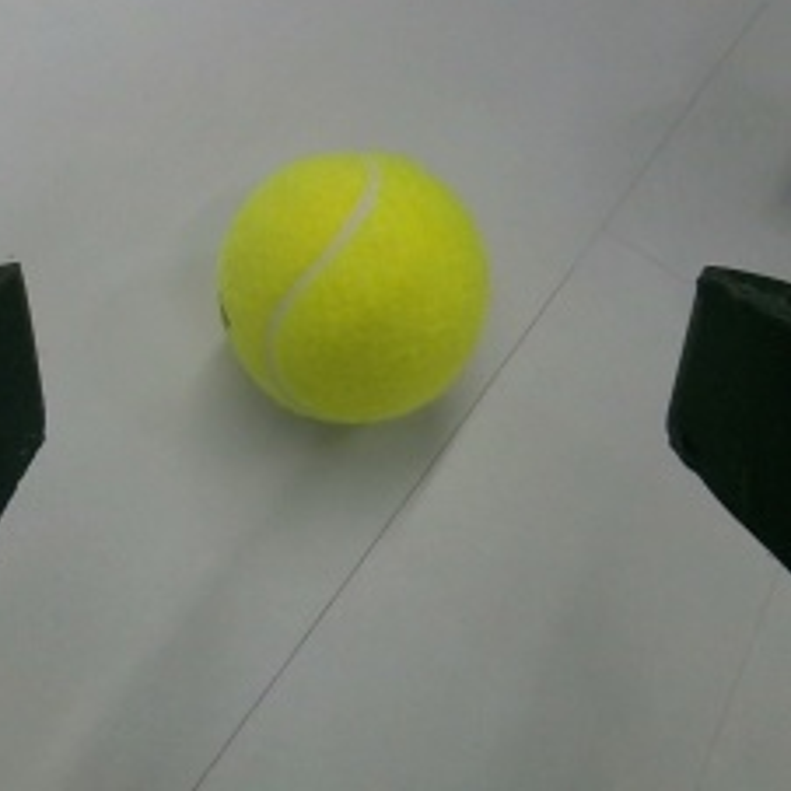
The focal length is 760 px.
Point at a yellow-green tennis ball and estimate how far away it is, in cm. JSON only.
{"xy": [351, 253], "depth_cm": 16.1}
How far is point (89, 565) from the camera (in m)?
0.18
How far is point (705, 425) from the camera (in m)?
0.09
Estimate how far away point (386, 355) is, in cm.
16.5
